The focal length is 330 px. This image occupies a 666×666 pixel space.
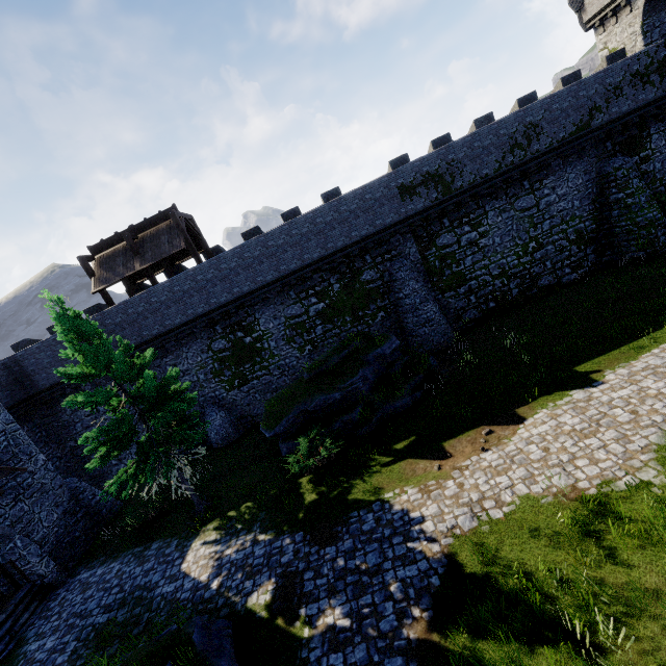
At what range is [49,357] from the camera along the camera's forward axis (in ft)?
64.6

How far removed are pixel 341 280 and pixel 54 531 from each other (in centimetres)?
1929

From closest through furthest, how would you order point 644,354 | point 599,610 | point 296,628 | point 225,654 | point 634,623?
1. point 634,623
2. point 599,610
3. point 225,654
4. point 296,628
5. point 644,354

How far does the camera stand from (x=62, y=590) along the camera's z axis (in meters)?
14.5

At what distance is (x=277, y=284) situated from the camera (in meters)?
19.5

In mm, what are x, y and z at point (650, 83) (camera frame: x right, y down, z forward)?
(17005, -13332, 17812)

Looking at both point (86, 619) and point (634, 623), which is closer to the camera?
point (634, 623)

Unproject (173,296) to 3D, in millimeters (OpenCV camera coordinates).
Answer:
(-9219, -2132, 19219)

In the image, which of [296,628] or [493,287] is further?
[493,287]

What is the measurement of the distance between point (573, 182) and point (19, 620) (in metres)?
34.1

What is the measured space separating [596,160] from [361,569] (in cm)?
2397

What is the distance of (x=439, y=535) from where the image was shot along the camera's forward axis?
907cm

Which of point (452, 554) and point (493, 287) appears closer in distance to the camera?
point (452, 554)

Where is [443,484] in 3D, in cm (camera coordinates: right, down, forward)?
(351, 480, 1055)

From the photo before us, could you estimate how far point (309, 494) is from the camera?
12750 mm

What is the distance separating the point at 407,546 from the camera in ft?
30.0

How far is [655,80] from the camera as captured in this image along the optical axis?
58.3 feet

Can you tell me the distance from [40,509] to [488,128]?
2967 centimetres

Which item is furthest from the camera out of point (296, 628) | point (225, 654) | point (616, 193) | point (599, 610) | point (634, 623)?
point (616, 193)

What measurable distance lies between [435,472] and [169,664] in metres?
8.48

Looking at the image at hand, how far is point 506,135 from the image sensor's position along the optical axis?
1806 centimetres

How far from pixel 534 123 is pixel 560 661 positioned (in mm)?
22062

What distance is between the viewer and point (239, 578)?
10.6 meters
